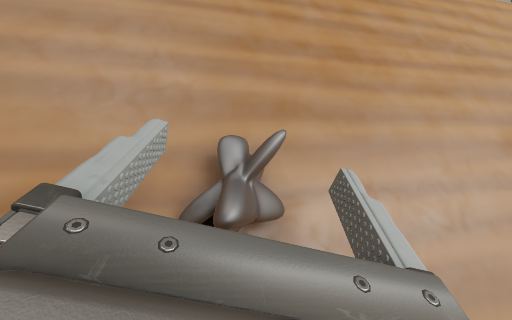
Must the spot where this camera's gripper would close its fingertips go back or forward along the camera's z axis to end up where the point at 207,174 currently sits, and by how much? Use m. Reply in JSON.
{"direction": "forward", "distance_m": 0.048}

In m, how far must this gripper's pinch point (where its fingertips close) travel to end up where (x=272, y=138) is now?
0.02

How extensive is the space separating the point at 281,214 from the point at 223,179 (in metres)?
0.05

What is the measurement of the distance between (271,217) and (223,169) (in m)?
0.05

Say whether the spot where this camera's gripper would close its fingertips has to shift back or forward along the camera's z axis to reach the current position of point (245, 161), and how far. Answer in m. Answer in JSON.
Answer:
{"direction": "forward", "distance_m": 0.021}

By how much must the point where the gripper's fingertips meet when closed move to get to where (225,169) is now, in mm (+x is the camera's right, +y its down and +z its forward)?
(-21, 8, 19)

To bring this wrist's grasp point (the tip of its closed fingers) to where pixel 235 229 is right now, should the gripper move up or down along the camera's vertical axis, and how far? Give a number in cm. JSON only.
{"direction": "down", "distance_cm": 4.4}

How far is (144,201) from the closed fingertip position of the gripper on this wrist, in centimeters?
9.4

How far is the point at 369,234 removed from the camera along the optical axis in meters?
0.11

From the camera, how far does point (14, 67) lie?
0.672ft

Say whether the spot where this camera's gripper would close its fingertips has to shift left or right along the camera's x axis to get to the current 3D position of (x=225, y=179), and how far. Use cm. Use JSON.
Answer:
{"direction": "left", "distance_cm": 2.0}

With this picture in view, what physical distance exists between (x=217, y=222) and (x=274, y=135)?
70 mm

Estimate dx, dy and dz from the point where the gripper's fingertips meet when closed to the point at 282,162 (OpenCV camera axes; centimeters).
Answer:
(2.6, 0.3, 7.0)

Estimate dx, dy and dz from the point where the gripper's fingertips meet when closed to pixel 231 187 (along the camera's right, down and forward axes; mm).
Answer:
(-15, 19, 2)

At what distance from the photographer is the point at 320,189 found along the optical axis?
21.9 centimetres

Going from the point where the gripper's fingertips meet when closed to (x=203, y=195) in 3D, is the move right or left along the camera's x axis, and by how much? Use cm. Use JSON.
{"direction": "left", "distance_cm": 3.6}

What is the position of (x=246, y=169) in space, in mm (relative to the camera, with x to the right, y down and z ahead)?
(-7, 7, 168)

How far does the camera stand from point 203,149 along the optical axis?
0.21m

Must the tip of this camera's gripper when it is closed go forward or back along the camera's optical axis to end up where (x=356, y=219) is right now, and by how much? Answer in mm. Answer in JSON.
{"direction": "back", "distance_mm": 29}

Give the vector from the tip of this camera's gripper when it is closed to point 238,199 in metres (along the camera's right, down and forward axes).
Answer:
(-0.010, 0.025, -0.005)
